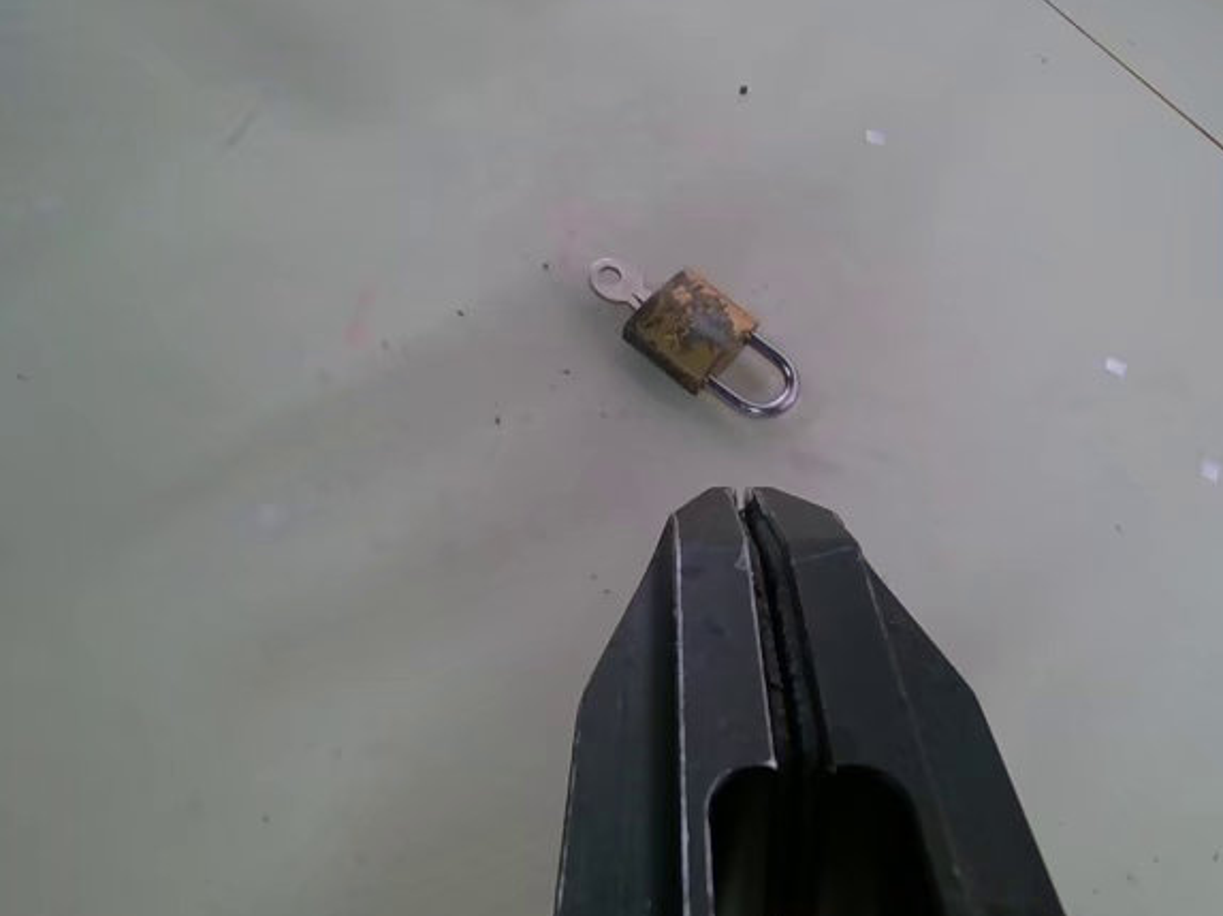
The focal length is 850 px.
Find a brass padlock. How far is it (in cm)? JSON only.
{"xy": [690, 329], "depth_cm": 19.6}
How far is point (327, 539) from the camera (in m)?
0.17
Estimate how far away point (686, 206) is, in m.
0.22
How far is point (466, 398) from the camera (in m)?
0.19
